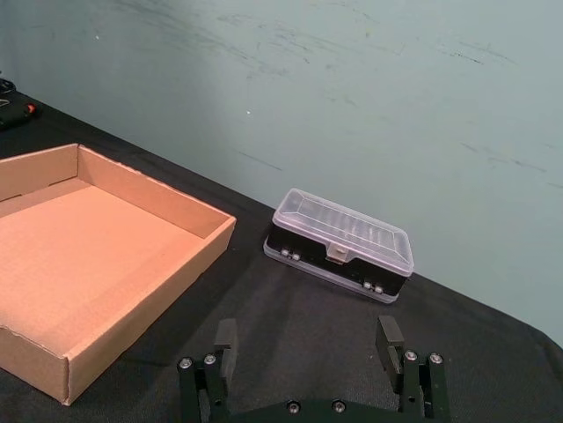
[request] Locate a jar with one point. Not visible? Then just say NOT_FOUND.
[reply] NOT_FOUND
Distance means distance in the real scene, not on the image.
[request] What distance separates the spot at pixel (180, 77) from the spot at pixel (299, 127)?
[reply] 285mm
[request] Can you tell if the box at pixel (339, 245) is more than 250mm away from the camera? True or false? Not visible? Then just say NOT_FOUND.
[reply] True
